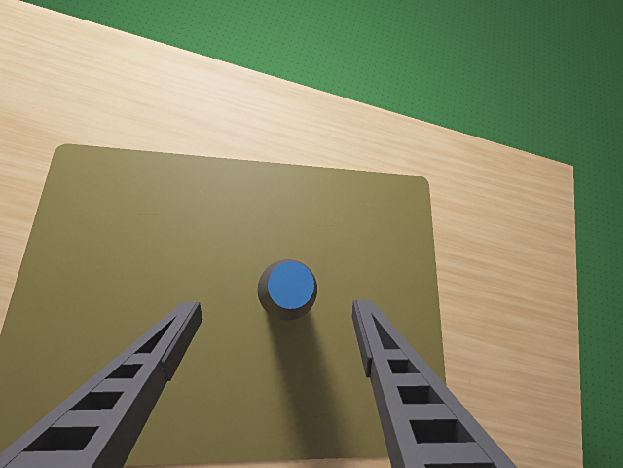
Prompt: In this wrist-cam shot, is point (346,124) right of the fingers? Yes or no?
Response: yes

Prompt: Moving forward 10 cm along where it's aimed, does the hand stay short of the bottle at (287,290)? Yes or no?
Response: no

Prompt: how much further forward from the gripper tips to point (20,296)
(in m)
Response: 0.168

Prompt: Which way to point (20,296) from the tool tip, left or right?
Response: left

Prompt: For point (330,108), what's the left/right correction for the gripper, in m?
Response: right 0.043

